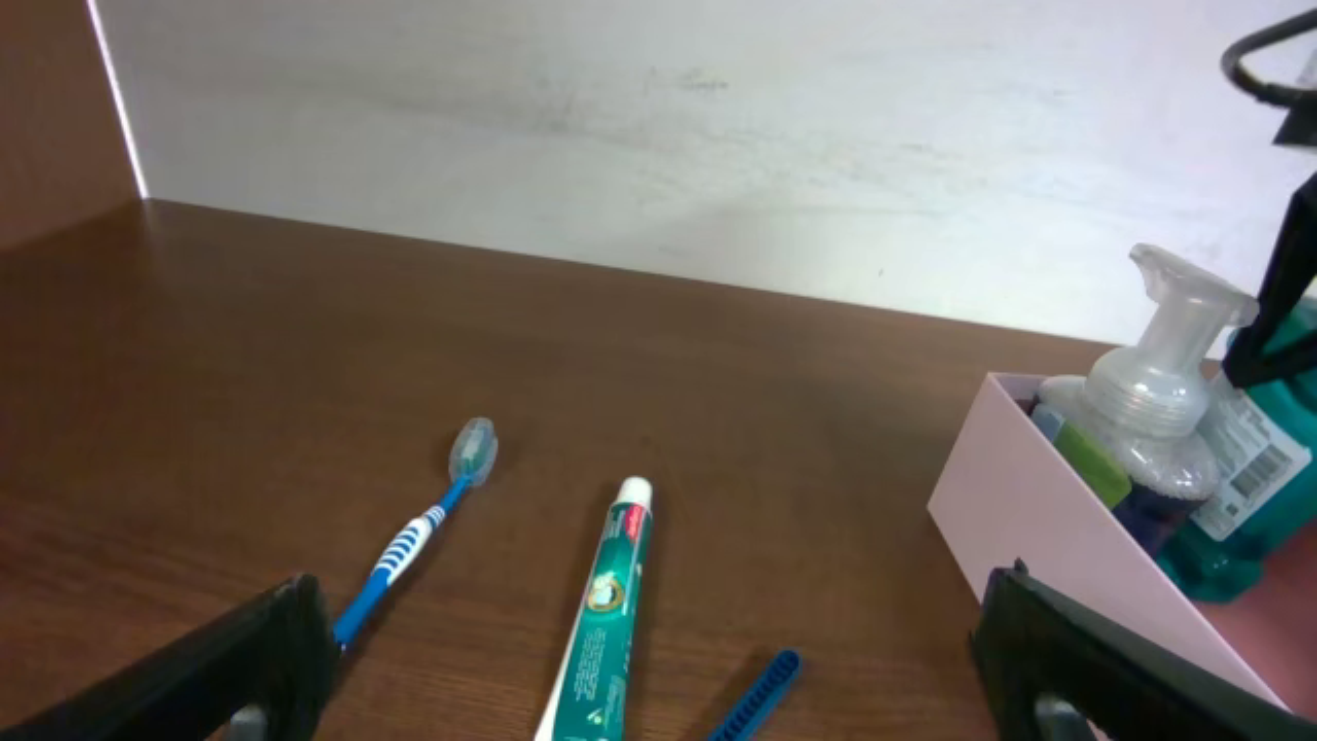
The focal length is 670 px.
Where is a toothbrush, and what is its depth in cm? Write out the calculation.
Location: (474, 453)
Edges: (345, 651), (493, 424)
Size in the image = √((493 - 345)² + (651 - 424)²) = 271 px
True size ≈ 13.2 cm
Distance = focal length · true size / size in the image = 670 · 13.2 / 271 = 32.6 cm
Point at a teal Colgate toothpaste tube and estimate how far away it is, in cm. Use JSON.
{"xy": [587, 700], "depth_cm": 24.4}
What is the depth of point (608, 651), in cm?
26.1
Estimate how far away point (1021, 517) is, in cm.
29.7
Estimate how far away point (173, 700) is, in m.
0.065
